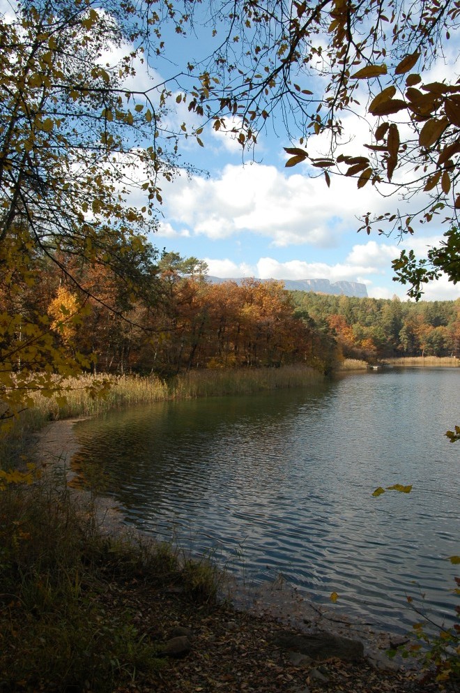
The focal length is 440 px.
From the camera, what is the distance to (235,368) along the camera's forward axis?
36.5 meters

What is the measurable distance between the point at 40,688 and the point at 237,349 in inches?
1525

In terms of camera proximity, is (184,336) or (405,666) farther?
(184,336)

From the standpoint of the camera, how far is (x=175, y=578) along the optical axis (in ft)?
16.2

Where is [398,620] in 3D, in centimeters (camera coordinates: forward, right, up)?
(481, 183, -297)

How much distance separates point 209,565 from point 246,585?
548 mm

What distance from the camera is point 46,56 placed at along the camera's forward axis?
3.27m

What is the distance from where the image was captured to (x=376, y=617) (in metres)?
4.82

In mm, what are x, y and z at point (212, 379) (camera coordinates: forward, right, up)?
(28500, -1145, -2111)

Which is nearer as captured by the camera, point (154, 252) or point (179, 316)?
point (154, 252)

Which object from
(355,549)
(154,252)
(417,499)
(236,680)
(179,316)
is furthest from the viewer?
(179,316)

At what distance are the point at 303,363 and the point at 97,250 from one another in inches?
1806

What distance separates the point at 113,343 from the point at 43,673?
72.7 feet

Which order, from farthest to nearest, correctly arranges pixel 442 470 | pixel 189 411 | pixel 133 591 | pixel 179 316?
pixel 179 316 > pixel 189 411 > pixel 442 470 > pixel 133 591

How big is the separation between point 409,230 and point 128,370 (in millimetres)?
25863

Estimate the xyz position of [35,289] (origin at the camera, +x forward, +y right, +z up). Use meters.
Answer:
(8.05, -3.53, 1.04)

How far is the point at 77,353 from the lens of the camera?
10.3 feet

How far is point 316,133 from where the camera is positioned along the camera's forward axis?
2889 mm

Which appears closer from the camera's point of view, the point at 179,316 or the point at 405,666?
the point at 405,666

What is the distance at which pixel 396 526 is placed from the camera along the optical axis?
7605 mm

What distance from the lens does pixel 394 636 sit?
4.41 m

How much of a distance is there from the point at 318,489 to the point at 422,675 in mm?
5924

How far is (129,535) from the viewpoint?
19.5 feet
